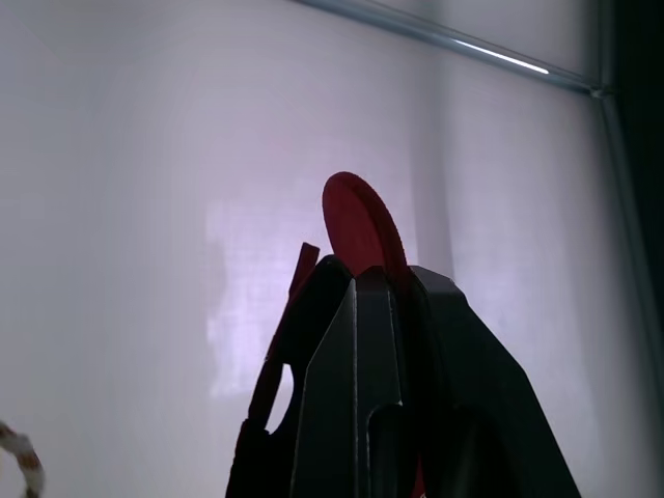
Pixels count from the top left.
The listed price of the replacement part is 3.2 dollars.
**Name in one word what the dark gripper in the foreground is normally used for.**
Grasping

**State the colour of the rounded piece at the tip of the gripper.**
The rounded piece at the tip of the gripper is red.

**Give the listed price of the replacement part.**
3.2 dollars

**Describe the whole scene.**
A dark gripper with red parts points up from the bottom of the view against a pale, mostly plain background. A metal pole runs across the upper right and meets another one near the right side. Part of a pale, rope-like object with brownish patches shows at the lower left.

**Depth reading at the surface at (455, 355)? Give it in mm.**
64 millimetres

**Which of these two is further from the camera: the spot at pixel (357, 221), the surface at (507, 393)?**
the spot at pixel (357, 221)

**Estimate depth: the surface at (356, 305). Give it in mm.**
77 millimetres

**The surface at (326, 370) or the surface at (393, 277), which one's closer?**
the surface at (326, 370)

